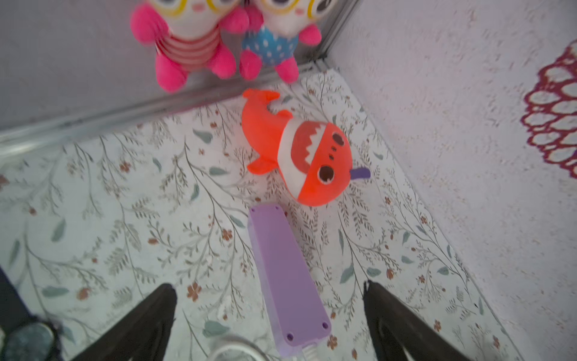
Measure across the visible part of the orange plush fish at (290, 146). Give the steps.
Real size ≈ 17.3 cm
Edges: (242, 117), (349, 183)
Size in the image = √((349 - 242)² + (183 - 117)²) = 126 px
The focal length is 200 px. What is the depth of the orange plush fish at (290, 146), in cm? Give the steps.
Distance from the camera = focal length × real size / size in the image = 200 × 17.3 / 126 = 27.5 cm
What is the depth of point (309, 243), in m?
0.312
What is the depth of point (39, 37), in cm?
22.3
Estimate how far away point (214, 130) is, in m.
0.324
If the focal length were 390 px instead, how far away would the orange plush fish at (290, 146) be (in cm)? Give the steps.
Distance from the camera = focal length × real size / size in the image = 390 × 17.3 / 126 = 53.5 cm
